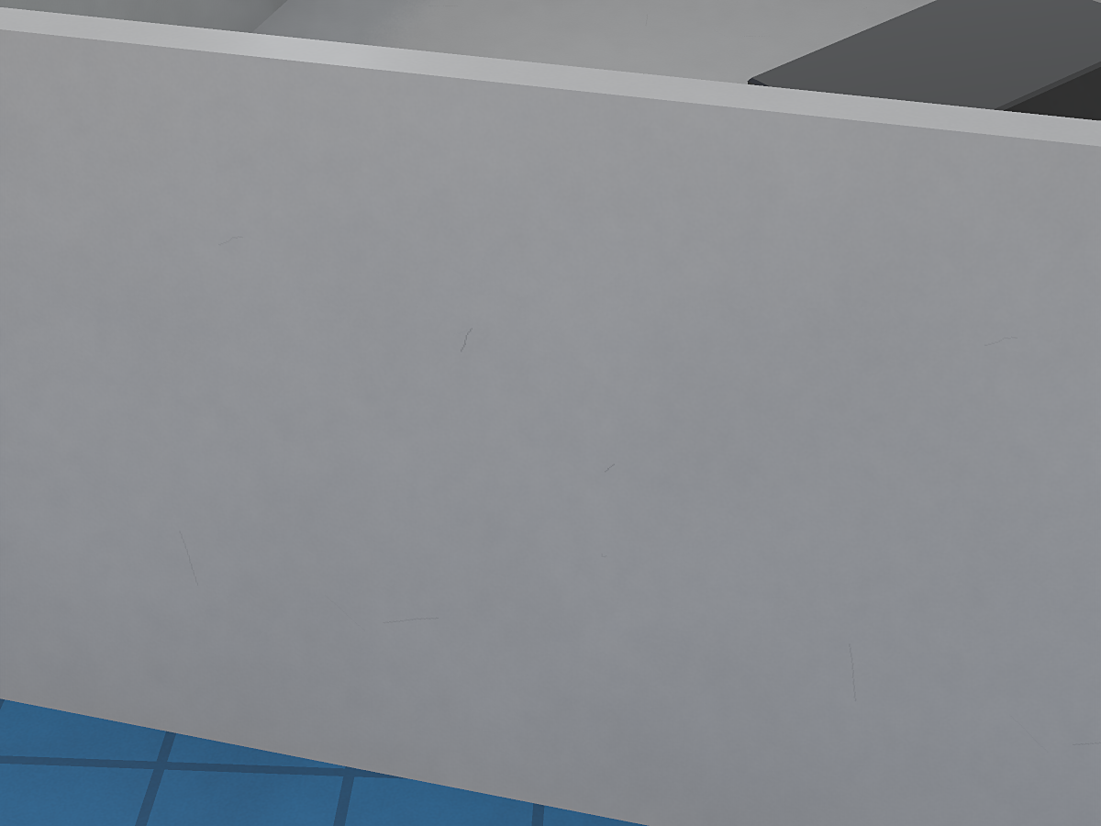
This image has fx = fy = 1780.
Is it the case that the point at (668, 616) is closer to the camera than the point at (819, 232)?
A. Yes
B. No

B

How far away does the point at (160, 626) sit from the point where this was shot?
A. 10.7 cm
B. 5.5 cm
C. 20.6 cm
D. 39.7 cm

D

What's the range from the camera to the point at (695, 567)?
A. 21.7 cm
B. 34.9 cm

B

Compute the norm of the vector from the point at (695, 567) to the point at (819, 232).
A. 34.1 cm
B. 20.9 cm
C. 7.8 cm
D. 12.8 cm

C

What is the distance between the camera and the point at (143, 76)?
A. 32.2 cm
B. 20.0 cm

A

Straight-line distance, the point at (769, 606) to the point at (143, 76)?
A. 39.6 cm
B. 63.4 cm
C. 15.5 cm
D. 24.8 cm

C

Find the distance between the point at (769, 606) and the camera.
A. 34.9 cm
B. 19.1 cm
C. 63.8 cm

A

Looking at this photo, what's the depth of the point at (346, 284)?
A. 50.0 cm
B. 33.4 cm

B

